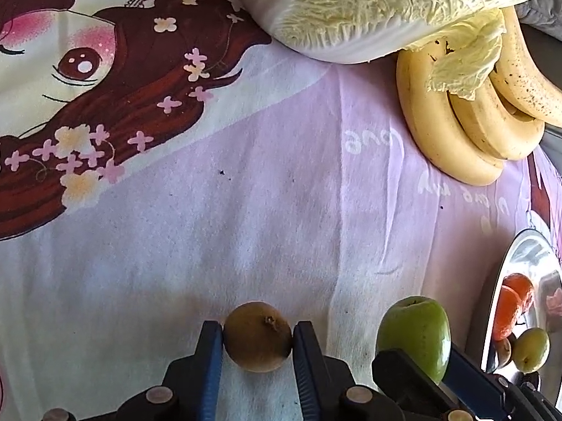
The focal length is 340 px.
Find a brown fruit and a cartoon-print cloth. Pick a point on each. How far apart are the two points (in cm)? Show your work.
Brown fruit: pixel (256, 330), depth ≈ 11.5 cm
Cartoon-print cloth: pixel (69, 155), depth ≈ 12.0 cm
Offset across the image ≈ 10.1 cm
Depth offset = 12.0 − 11.5 = 0.5 cm
Distance = √(offset across the image² + depth offset²) = √(10.1² + 0.5²) = 10.1 cm
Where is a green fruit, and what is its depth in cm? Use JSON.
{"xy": [414, 325], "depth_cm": 12.9}
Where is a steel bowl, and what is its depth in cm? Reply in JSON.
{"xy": [530, 255], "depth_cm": 24.1}
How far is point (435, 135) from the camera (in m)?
0.19
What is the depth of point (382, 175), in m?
0.18
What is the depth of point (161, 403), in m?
0.07
